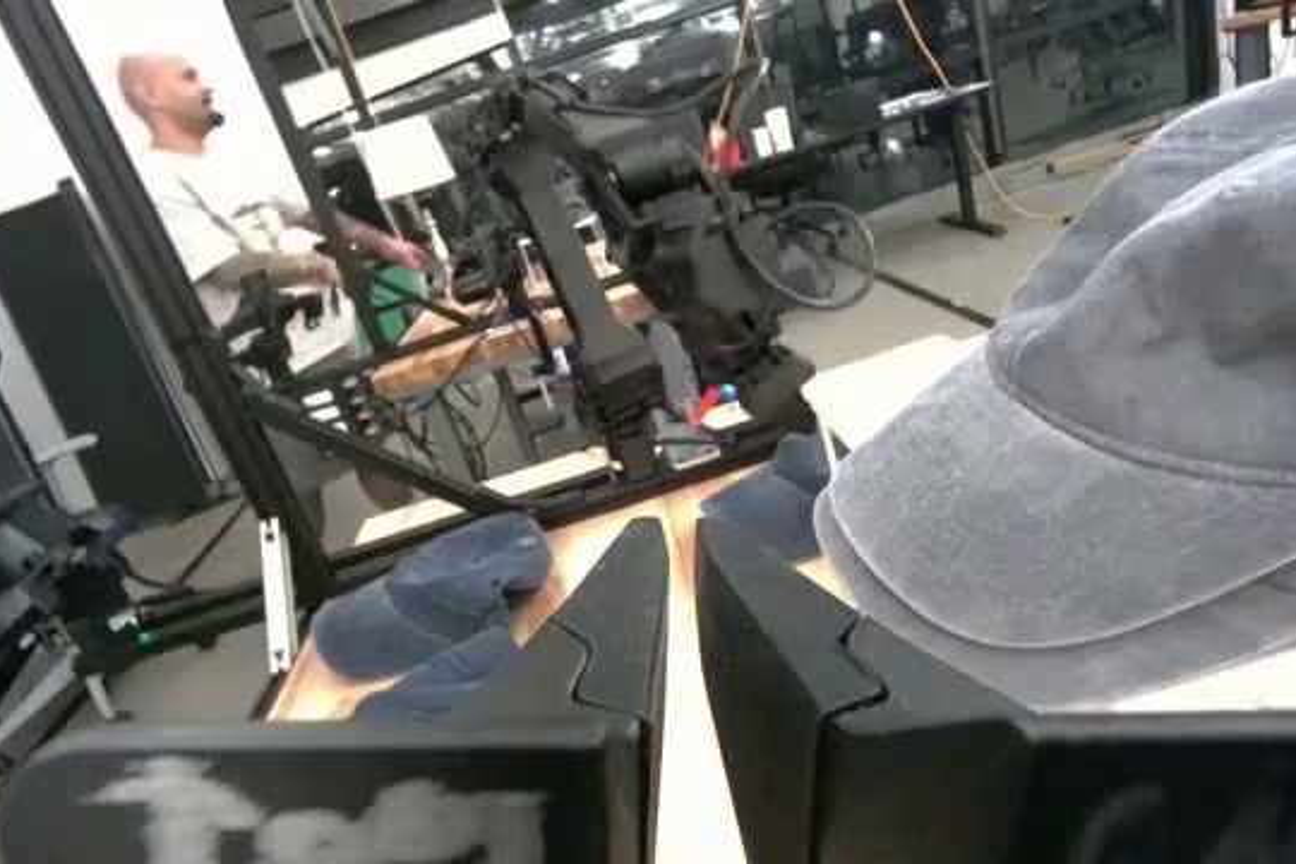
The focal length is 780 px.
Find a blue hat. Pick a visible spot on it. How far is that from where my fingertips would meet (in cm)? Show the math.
Where the fingertips would meet: at (695, 563), depth ≈ 10.9 cm
Blue hat: at (450, 589), depth ≈ 63.0 cm
Forward = object depth − fingertip depth = 63.0 − 10.9 = 52.1 cm
Right of the fingertips ≈ -14.8 cm
Down from the fingertips ≈ 11.0 cm
Total distance = √(forward² + right² + down²) = √(52.1² + (-14.8)² + 11.0²) = 55.3 cm
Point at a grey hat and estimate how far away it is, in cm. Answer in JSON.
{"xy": [1129, 464], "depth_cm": 22.4}
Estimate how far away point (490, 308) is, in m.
1.854
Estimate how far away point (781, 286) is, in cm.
58.7
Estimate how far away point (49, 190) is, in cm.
352.7
